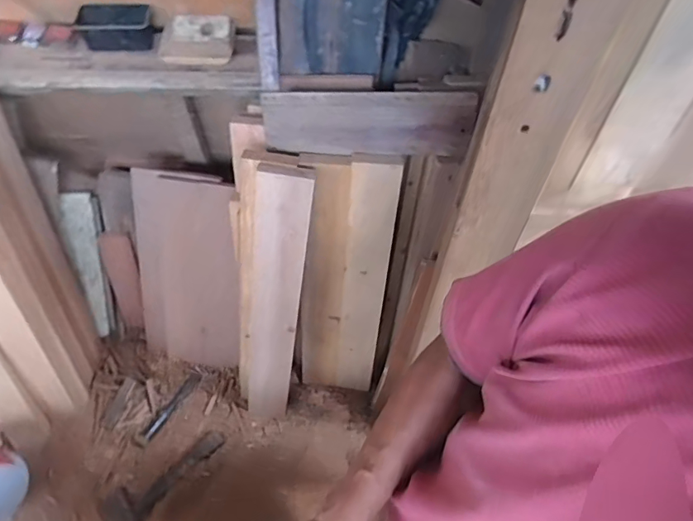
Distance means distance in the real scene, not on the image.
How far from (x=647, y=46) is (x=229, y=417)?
1.24 m

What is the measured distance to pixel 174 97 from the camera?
3.620ft

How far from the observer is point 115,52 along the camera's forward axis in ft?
3.26

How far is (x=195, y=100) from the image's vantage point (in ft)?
3.71

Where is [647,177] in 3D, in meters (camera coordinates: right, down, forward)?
(0.419, -0.116, 0.672)

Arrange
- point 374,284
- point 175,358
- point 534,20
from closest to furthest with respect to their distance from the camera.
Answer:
point 534,20, point 374,284, point 175,358

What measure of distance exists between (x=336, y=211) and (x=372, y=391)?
0.65m

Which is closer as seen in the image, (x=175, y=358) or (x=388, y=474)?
(x=388, y=474)

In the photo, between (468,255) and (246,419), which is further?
(246,419)

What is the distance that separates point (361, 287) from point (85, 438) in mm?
841

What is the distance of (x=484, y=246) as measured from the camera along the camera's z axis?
735 mm

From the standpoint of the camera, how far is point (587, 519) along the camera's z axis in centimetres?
23.4

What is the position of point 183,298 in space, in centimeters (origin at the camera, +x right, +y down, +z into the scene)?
(-45.3, 10.7, 134.6)

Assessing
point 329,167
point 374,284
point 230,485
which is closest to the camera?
point 329,167

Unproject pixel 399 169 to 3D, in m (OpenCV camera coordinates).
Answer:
(0.100, -0.174, 0.921)

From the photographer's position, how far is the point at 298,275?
104.5cm

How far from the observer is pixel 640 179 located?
0.67 meters

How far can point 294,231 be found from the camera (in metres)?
0.96

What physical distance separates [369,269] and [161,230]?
560 mm

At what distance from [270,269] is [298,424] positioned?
0.54m

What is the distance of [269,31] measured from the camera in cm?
84.3

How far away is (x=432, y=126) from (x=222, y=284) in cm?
72.3

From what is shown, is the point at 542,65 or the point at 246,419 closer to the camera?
the point at 542,65
